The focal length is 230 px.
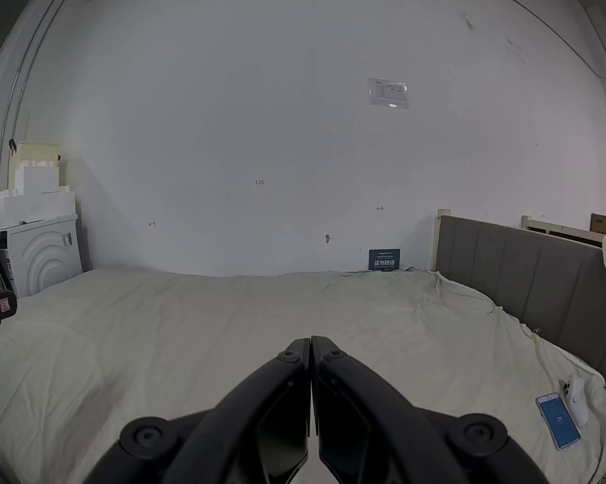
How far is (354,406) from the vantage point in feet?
0.201

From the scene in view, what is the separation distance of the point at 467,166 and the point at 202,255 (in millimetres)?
1594

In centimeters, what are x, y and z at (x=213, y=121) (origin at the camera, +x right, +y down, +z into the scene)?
(-47.5, -62.3, 105.4)

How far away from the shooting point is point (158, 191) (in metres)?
1.117

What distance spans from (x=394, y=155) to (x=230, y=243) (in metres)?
0.967

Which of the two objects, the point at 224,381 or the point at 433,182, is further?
the point at 433,182

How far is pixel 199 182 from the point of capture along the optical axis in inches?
43.85

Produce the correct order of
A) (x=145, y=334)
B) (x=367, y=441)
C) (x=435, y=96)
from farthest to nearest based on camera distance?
(x=435, y=96), (x=145, y=334), (x=367, y=441)

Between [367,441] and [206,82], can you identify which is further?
[206,82]

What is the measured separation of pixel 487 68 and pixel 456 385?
187.1 centimetres

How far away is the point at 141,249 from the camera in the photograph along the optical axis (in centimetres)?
117.7

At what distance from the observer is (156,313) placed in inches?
27.22

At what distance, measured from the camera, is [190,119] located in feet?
3.436

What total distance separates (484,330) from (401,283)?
44.5 cm

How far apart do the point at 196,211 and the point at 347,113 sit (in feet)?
3.064

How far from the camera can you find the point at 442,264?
100.9 centimetres

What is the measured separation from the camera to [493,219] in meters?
1.157

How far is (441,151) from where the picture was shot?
108.3 cm

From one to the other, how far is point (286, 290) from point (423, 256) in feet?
2.606

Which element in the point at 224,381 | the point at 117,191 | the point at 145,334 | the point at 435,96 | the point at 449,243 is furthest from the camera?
the point at 117,191

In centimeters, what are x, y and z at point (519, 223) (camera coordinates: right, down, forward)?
(151.7, -12.6, 115.9)

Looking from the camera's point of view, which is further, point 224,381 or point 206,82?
point 206,82

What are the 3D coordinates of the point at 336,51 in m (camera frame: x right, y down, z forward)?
(0.165, -1.038, 0.980)
